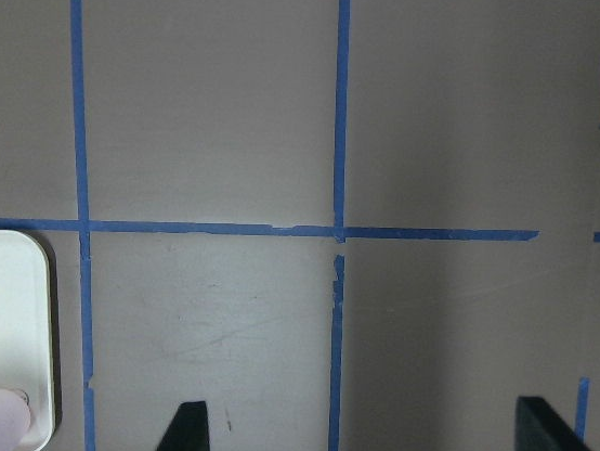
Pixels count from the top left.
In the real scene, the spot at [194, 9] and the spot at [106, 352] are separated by 0.33 m, point to point.
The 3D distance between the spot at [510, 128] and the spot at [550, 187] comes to 0.07 m.
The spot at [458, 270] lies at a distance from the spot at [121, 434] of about 0.37 m.
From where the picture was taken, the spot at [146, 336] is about 0.49 m away.
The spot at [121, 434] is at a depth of 0.50 m.
